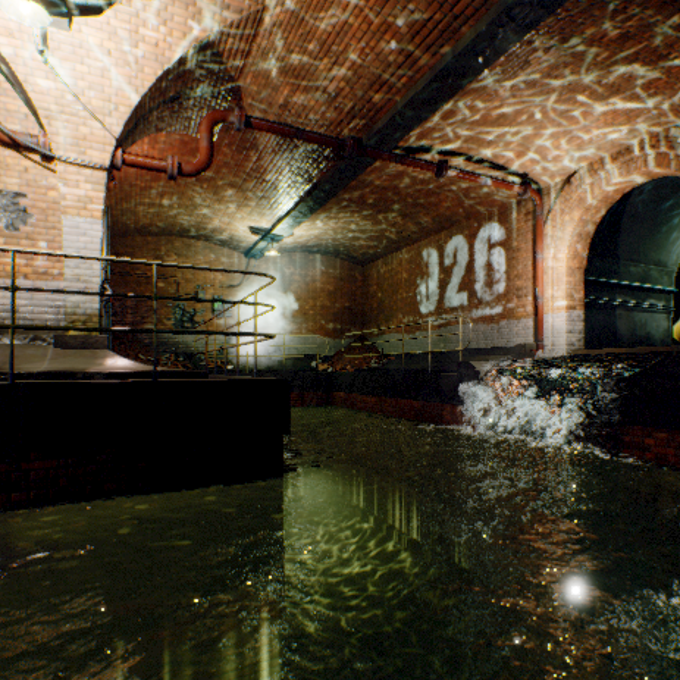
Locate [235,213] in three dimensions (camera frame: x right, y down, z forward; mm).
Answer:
(-2956, -3657, 14366)

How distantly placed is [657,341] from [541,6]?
10806 mm

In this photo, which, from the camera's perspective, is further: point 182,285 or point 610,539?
point 182,285

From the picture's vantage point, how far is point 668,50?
664 centimetres

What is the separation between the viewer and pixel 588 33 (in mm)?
6293

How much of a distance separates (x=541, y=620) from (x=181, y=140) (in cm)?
1135

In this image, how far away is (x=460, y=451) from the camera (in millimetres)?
10113

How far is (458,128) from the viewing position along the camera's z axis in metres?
8.95

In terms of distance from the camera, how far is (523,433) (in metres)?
8.64

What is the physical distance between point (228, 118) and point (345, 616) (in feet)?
31.9

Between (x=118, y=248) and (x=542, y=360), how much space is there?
45.9ft

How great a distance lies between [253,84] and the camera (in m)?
8.09

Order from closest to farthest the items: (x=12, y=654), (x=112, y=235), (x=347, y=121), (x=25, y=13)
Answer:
1. (x=12, y=654)
2. (x=25, y=13)
3. (x=347, y=121)
4. (x=112, y=235)

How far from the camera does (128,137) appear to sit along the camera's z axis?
7712 mm

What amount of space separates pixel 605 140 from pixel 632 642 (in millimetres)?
8802

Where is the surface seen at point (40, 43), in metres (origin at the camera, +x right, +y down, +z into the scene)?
(-3.64, -3.64, 6.43)

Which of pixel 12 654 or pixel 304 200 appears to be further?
pixel 304 200

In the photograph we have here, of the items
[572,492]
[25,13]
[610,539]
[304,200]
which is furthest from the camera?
[304,200]

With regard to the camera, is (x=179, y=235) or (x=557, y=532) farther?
(x=179, y=235)

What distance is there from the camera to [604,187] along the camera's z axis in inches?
375

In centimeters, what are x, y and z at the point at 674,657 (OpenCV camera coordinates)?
(452, 428, 569)

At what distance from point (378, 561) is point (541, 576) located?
15.1ft

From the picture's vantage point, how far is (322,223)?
590 inches
